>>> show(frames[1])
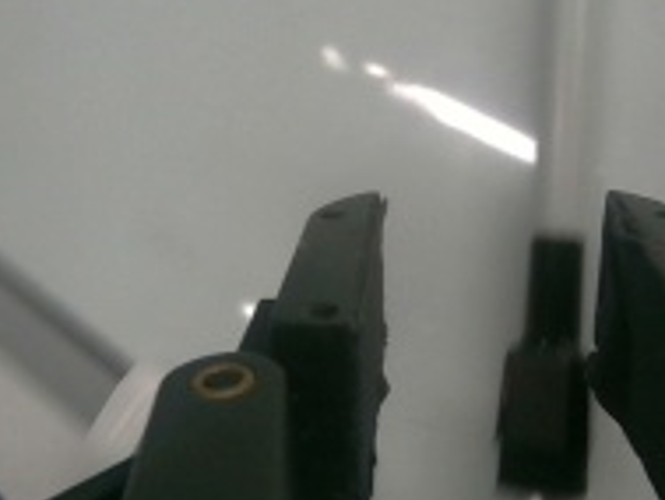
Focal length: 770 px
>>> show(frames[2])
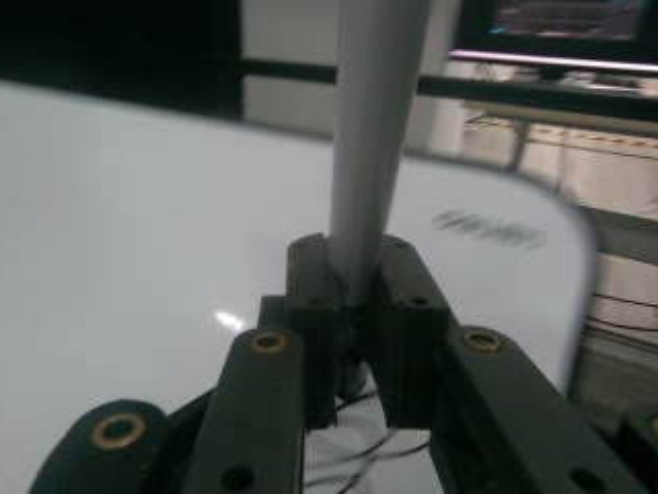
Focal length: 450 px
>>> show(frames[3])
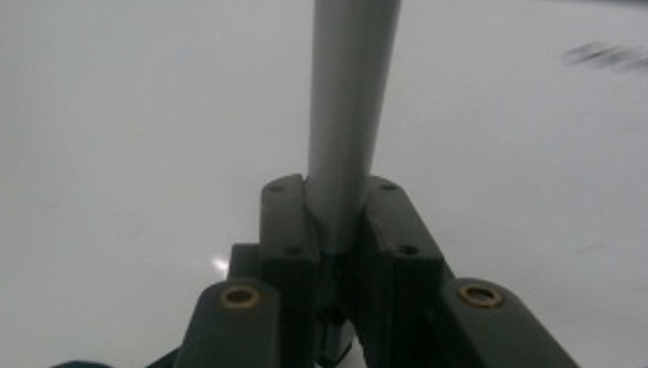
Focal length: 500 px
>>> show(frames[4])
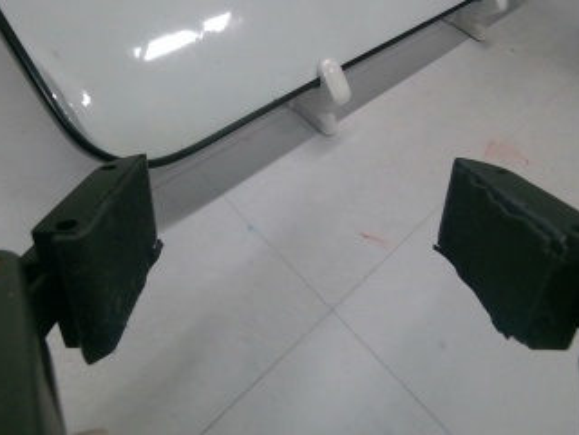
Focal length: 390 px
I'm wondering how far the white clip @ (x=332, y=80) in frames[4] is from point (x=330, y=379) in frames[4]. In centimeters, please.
13.3 cm
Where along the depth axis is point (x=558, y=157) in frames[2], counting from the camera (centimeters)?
250.8 cm
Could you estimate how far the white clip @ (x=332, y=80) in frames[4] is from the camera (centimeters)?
19.0 cm
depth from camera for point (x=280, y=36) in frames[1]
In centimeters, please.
17.6 cm
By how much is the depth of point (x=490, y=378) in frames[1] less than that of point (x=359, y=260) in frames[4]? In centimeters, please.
3.4 cm
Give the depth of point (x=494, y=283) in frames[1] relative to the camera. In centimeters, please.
14.6 cm
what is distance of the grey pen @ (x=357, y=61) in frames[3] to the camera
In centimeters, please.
7.0 cm
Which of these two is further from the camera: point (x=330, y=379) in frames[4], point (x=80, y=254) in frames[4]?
Point (x=330, y=379) in frames[4]
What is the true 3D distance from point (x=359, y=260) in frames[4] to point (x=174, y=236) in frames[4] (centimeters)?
8.2 cm
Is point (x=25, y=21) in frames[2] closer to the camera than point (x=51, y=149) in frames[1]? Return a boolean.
False
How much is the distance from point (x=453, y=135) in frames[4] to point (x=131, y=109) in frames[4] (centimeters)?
18.3 cm
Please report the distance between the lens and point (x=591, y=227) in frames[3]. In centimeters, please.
12.4 cm
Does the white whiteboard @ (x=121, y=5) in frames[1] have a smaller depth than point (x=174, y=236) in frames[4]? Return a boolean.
False
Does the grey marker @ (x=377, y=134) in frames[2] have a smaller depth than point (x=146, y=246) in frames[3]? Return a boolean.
True
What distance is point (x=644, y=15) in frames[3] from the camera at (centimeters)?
14.3 cm
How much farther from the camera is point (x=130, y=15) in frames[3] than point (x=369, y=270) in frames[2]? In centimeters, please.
11.5 cm
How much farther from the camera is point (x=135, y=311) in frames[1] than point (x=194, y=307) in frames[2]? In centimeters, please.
3.0 cm
